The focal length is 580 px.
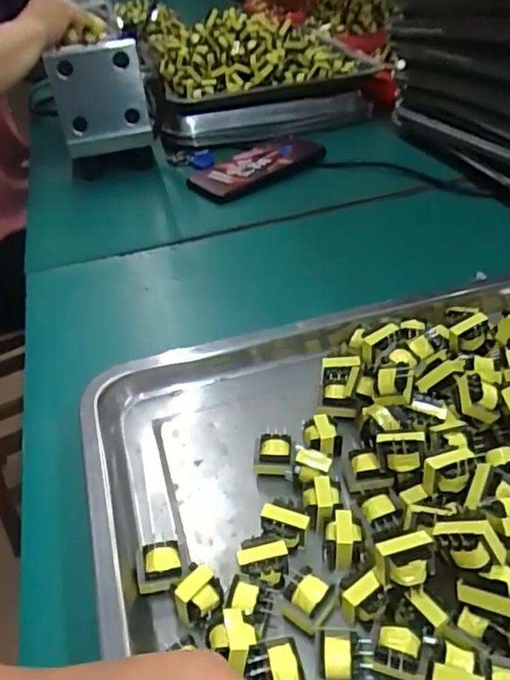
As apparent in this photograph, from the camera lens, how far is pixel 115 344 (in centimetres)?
46.0

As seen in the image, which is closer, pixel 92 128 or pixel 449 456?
pixel 449 456

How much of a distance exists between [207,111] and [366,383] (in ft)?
1.756

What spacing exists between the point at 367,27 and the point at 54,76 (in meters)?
0.646

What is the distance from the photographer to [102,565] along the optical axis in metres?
0.275

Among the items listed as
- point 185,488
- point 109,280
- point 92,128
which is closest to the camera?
point 185,488

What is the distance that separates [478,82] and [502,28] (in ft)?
0.224

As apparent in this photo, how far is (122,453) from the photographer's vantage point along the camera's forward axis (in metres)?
0.350

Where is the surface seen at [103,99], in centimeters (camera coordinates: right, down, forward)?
(-17.2, -27.2, 65.1)

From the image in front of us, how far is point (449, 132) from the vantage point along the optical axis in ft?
2.043

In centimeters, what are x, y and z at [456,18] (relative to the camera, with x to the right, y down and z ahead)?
(18.9, -30.2, 55.5)

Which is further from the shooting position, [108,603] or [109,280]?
[109,280]

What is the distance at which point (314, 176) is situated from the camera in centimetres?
65.0

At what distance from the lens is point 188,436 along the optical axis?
36.2 cm

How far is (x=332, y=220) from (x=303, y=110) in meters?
0.260

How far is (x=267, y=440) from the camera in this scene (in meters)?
0.332

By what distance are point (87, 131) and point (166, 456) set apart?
0.473 m

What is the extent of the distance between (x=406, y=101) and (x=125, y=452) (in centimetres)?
54.5

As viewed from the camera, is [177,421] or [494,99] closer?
[177,421]

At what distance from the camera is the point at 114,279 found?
508 mm

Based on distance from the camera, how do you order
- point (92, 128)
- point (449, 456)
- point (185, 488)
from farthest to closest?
point (92, 128) → point (185, 488) → point (449, 456)

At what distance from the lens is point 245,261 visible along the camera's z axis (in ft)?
1.783

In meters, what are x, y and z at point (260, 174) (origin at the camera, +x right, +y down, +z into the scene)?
(0.006, -0.187, 0.656)
